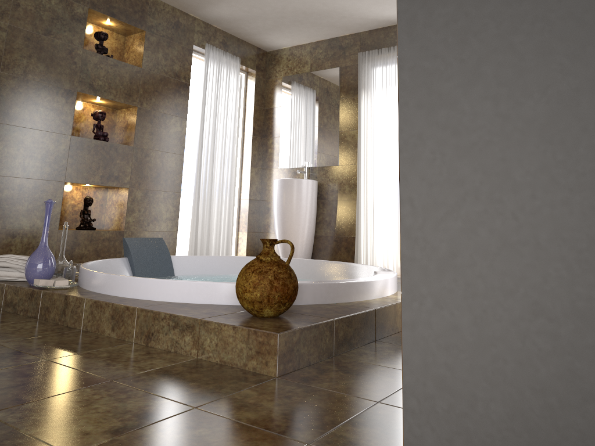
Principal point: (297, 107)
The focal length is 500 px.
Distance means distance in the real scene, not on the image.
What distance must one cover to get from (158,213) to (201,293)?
2613mm

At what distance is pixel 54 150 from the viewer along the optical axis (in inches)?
149

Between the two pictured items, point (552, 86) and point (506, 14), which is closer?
point (552, 86)

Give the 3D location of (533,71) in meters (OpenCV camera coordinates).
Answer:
(0.32, -0.05, 0.68)

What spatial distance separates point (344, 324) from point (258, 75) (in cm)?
428

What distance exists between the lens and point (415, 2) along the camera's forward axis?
803 mm

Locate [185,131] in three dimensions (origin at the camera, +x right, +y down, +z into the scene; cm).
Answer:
(-109, 23, 488)

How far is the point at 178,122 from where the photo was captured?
15.8 ft

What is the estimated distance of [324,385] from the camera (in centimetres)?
144

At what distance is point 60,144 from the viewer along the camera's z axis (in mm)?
3821

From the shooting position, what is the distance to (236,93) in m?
5.50

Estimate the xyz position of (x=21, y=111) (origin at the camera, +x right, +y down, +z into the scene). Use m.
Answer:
(-1.98, 0.03, 3.61)

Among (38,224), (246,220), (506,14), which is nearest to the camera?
(506,14)

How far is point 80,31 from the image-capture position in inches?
160

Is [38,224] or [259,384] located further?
[38,224]

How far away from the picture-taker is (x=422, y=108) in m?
0.76

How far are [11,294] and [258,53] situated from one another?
398 centimetres

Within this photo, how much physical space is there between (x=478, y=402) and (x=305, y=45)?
17.3 feet

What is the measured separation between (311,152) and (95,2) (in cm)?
261

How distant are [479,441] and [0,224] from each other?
3595 mm

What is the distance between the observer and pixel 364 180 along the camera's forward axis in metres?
4.99

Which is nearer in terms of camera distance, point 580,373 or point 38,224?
point 580,373

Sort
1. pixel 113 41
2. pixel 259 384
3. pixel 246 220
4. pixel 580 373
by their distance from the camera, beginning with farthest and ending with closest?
pixel 246 220
pixel 113 41
pixel 259 384
pixel 580 373
